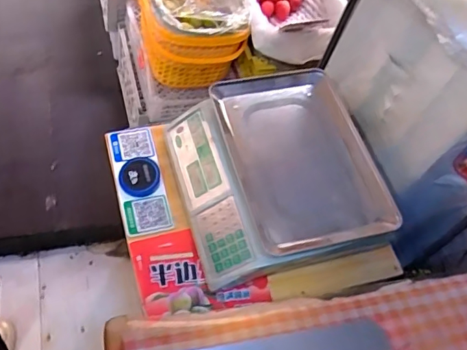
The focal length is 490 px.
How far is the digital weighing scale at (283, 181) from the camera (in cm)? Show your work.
Opposite edges: (185, 208), (372, 155)
True span ~ 34.3 cm
Span in the image = sqrt((372 - 185)**2 + (208 - 155)**2) = 194 px
Depth = focal length * true span / span in the image = 490 * 34.3 / 194 = 86.6 cm
